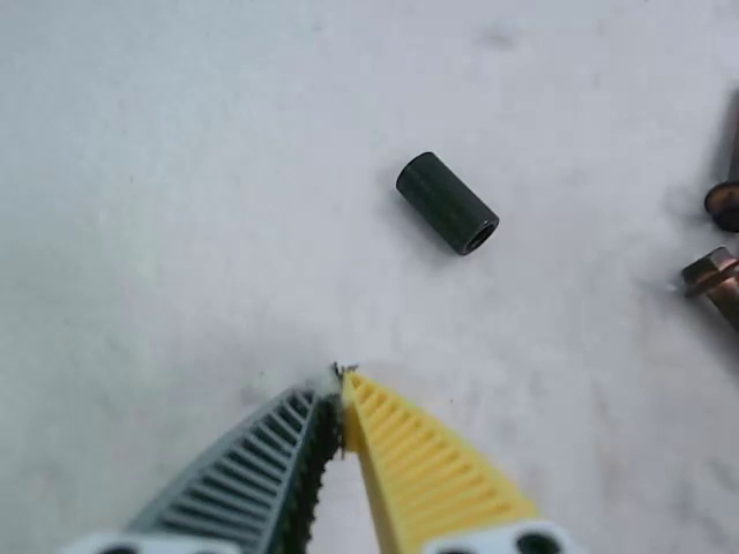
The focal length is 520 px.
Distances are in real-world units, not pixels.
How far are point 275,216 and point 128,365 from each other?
2.80 inches

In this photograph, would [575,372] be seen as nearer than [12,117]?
Yes

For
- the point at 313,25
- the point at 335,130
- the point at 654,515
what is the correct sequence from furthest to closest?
the point at 313,25, the point at 335,130, the point at 654,515

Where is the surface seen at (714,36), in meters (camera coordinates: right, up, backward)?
(0.154, 0.108, -0.233)

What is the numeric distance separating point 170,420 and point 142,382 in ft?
0.053

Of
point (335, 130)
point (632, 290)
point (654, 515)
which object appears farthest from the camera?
point (335, 130)

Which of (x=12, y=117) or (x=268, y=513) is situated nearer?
(x=268, y=513)

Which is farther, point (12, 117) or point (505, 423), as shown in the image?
point (12, 117)

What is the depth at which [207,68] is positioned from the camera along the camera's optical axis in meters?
0.224

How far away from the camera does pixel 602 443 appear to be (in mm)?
161

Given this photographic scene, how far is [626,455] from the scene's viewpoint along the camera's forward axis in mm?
159

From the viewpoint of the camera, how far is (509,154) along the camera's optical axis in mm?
206

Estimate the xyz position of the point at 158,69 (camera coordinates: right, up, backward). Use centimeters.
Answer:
(-9.1, 8.9, -22.4)

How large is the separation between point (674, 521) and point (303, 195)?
0.160 metres

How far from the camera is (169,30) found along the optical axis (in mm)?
233

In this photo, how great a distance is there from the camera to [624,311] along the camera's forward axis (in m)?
0.179

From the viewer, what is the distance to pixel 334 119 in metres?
0.213

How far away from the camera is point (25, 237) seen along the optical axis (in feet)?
0.621

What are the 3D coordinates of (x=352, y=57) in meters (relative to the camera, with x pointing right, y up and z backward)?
(-0.008, 0.096, -0.227)

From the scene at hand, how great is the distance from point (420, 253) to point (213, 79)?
0.119m

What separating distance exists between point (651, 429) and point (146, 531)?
14.7 centimetres

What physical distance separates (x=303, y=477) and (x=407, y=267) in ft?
0.334

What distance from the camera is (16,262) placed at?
0.185 m
